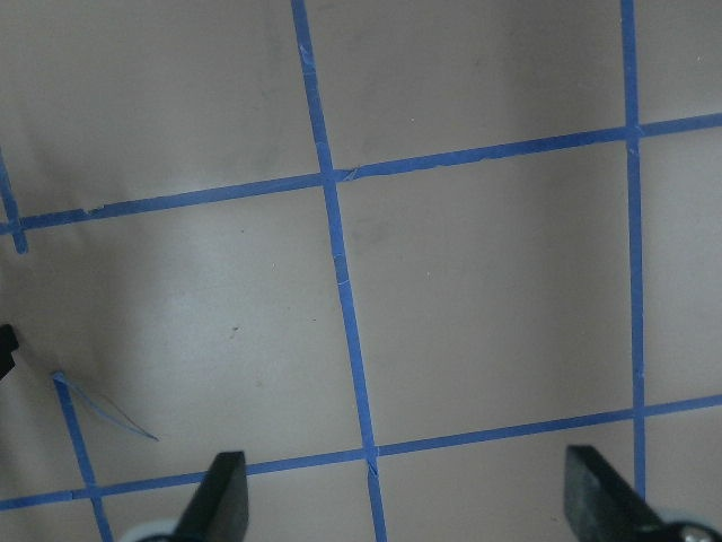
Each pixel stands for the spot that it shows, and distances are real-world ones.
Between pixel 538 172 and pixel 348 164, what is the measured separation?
0.150 meters

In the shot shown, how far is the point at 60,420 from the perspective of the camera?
0.447m

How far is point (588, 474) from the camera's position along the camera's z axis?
0.424ft

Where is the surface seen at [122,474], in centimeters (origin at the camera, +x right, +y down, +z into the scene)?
(-21.2, 17.9, 46.0)

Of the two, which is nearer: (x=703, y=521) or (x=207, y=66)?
(x=207, y=66)

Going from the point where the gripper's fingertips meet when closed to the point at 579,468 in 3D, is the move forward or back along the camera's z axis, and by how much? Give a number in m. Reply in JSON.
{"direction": "back", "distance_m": 0.025}

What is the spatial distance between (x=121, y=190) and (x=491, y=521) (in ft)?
1.408

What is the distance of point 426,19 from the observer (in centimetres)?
38.4

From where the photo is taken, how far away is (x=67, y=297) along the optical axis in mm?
423

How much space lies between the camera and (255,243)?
0.418 m

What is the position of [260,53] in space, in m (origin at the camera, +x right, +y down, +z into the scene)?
(-0.076, -0.160, 0.386)

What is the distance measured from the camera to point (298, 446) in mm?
459

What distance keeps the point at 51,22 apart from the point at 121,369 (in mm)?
271

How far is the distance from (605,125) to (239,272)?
309 mm

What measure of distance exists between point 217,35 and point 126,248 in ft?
0.581

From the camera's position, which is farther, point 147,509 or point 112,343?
point 147,509

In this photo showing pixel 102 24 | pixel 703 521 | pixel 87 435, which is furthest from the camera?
pixel 703 521

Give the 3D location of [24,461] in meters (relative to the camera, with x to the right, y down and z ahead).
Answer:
(-0.296, 0.166, 0.455)

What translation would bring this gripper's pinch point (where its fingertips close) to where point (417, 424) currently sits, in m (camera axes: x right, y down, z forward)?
(0.036, 0.076, 0.297)

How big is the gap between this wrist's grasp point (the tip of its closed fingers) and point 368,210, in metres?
0.275

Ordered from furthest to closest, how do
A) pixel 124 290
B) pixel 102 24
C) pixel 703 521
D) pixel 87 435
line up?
pixel 703 521
pixel 87 435
pixel 124 290
pixel 102 24

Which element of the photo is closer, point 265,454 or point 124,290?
point 124,290

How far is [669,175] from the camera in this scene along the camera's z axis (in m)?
0.415

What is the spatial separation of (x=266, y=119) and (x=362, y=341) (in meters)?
0.193

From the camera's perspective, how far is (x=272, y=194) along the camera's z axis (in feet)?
1.343

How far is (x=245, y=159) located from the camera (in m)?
0.403

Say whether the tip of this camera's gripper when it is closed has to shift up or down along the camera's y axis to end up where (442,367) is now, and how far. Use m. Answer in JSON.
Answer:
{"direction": "down", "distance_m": 0.024}
